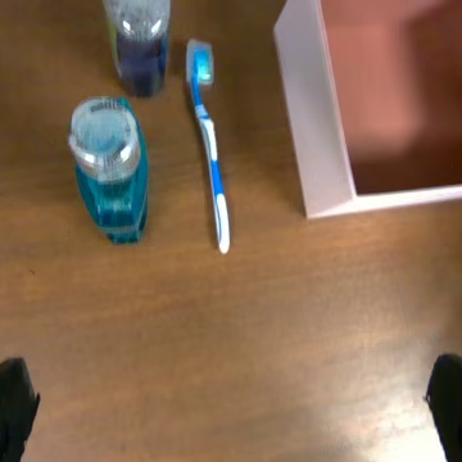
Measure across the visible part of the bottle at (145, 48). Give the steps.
Actual size ≈ 4.0 cm
Endpoints: (112, 48), (167, 48)
Apparent size = 167 - 112 = 55 px
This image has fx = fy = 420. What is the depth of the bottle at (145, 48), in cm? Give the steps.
Distance from the camera = focal length × actual size / apparent size = 420 × 4.0 / 55 = 30.5 cm
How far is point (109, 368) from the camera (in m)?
0.340
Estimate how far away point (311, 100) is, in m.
0.343
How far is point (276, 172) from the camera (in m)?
0.387
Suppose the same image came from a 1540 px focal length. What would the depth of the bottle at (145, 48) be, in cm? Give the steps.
Distance from the camera = focal length × actual size / apparent size = 1540 × 4.0 / 55 = 112.0 cm
